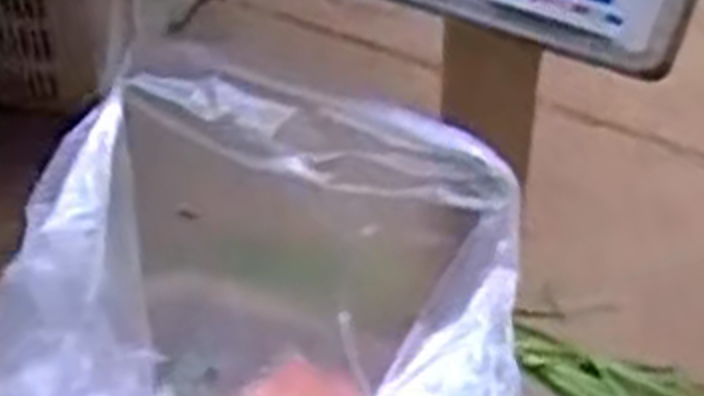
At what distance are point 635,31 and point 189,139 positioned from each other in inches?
8.58

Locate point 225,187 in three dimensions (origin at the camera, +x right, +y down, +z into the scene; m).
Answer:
(-0.059, -0.005, 0.695)

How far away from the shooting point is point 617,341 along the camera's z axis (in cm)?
120.5

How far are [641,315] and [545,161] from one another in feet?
0.948

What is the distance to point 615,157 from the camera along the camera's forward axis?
4.785 feet

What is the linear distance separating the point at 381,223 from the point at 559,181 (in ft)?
2.720

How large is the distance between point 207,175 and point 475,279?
14.1 cm

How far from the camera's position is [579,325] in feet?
3.954

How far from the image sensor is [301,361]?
0.763m

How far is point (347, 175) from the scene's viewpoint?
2.174 ft

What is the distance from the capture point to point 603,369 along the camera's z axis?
3.683 ft

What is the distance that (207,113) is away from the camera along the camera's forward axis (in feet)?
2.169

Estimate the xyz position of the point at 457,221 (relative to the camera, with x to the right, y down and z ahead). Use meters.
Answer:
(0.047, 0.010, 0.655)

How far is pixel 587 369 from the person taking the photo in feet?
3.686

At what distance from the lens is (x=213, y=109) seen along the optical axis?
0.659 m

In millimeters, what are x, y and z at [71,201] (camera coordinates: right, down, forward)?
(-110, 1, 591)
